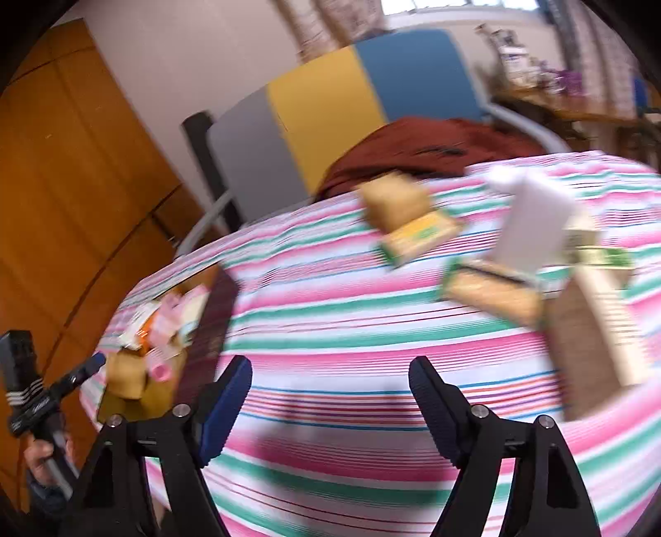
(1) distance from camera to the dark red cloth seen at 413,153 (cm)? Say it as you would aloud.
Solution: Thirty-seven centimetres
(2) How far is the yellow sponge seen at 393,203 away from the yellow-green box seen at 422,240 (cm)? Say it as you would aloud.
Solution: Six centimetres
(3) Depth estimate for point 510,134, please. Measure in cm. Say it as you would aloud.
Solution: Fifty centimetres
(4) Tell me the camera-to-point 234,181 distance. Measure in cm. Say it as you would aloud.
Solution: One hundred three centimetres
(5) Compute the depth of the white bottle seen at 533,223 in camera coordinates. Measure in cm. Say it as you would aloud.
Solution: Fifteen centimetres
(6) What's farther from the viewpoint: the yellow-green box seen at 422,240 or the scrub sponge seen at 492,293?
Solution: The yellow-green box
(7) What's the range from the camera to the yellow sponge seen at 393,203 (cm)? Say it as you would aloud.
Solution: Twenty-eight centimetres
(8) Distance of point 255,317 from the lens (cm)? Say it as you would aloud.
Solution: Thirty-two centimetres
